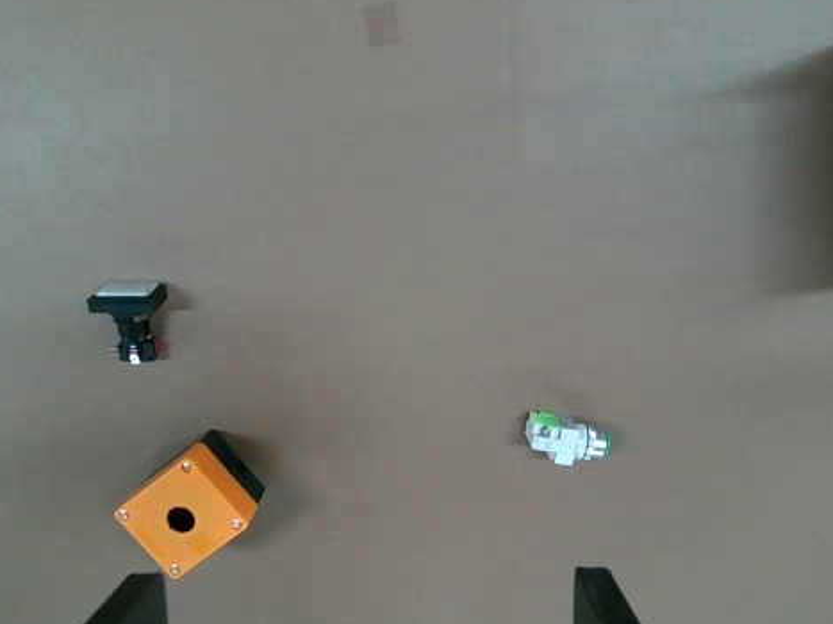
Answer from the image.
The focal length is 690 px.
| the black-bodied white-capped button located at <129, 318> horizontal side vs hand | Left |
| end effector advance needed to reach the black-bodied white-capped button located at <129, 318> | 36.1 centimetres |
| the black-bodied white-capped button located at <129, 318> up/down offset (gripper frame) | 3.6 centimetres up |
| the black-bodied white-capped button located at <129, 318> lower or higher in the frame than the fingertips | Higher |
